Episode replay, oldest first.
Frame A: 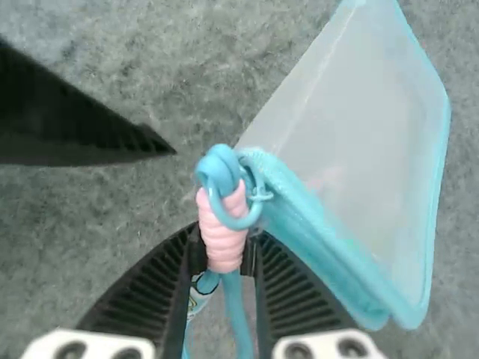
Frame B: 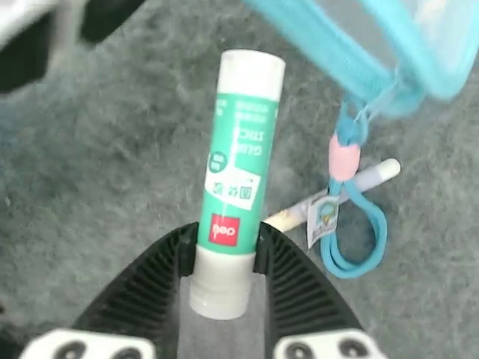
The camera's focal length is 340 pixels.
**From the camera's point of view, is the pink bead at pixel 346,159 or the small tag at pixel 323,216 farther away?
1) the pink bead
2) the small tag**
2) the small tag

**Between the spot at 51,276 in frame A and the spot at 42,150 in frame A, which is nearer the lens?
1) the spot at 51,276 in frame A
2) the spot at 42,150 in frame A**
2) the spot at 42,150 in frame A

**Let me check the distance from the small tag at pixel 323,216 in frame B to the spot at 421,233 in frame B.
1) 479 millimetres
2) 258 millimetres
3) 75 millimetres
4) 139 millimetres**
3) 75 millimetres

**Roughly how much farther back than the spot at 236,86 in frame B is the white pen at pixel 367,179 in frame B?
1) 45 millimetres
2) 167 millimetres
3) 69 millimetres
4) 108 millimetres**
4) 108 millimetres

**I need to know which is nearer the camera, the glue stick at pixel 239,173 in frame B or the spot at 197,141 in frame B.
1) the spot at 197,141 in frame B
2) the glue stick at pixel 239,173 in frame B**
2) the glue stick at pixel 239,173 in frame B

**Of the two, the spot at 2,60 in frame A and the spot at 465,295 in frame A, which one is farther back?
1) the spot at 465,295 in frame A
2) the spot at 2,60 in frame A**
1) the spot at 465,295 in frame A

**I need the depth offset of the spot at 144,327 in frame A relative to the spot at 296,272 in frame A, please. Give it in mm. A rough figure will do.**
-22 millimetres

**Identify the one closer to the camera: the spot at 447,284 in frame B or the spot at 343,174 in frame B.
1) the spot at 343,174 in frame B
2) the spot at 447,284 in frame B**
1) the spot at 343,174 in frame B

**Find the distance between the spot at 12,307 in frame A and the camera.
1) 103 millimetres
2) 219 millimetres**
2) 219 millimetres

